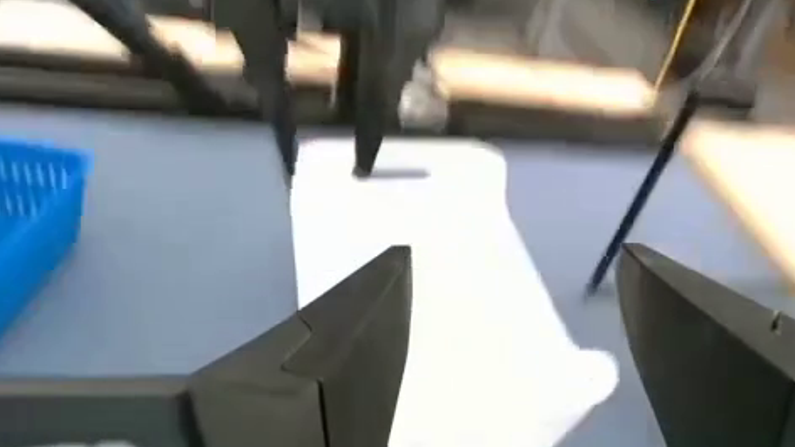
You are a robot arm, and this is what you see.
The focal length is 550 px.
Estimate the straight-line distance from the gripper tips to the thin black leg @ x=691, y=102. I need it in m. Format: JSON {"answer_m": 0.249}
